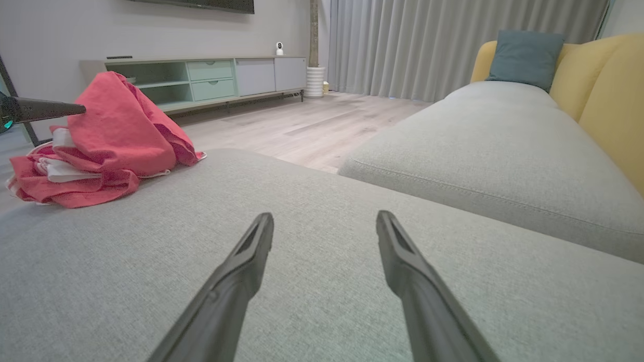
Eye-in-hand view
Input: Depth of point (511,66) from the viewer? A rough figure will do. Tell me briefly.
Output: About 7 feet.
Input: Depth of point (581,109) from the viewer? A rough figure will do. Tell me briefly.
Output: About 4 feet.
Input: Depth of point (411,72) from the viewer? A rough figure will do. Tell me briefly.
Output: About 11 feet.
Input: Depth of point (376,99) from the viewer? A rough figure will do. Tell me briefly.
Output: About 11 feet.
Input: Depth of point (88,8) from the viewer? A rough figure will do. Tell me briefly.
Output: About 5 feet.
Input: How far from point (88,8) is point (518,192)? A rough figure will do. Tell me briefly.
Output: 8 feet or so.
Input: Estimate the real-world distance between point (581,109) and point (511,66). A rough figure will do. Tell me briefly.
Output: roughly 4 feet
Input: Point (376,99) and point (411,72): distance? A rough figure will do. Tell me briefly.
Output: They're about 2 feet apart.
